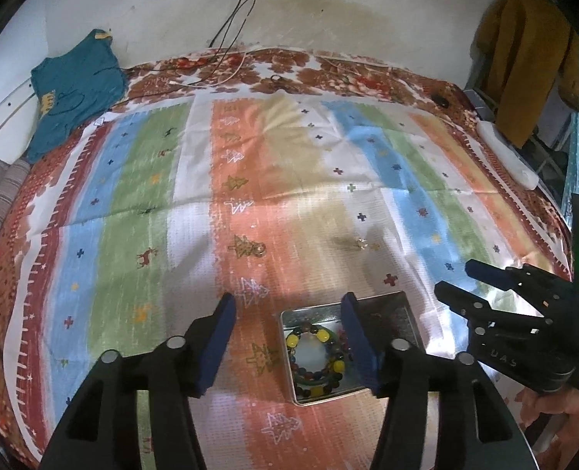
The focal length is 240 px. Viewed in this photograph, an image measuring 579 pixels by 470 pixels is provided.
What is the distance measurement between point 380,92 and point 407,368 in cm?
96.3

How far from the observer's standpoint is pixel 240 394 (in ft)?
0.666

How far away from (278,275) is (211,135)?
13.36 inches

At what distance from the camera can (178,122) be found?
18.66 inches

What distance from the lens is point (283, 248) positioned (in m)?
0.327

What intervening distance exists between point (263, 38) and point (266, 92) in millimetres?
378

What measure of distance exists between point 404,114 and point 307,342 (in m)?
0.805

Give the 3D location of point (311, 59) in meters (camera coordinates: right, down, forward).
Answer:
(0.087, -0.692, 0.746)

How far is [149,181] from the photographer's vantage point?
36.1cm

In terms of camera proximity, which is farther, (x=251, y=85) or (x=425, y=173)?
(x=251, y=85)

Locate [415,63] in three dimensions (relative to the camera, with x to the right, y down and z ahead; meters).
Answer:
(0.629, -0.859, 0.824)

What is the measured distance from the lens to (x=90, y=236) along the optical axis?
0.283 metres

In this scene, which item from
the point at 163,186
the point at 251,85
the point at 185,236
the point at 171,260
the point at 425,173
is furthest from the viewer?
the point at 251,85

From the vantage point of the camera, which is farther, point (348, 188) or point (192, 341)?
point (348, 188)

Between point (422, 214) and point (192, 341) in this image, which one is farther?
point (422, 214)

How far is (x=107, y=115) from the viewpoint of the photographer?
487mm

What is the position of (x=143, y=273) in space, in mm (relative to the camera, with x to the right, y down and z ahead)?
(-194, 50, 268)

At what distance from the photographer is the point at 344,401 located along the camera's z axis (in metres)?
0.211

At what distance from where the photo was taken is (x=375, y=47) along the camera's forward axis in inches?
30.39

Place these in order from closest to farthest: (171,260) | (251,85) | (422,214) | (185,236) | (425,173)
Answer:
(171,260), (185,236), (422,214), (425,173), (251,85)

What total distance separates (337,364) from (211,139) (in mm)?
457

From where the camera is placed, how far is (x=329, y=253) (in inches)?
13.04

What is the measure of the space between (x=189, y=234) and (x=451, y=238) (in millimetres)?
459
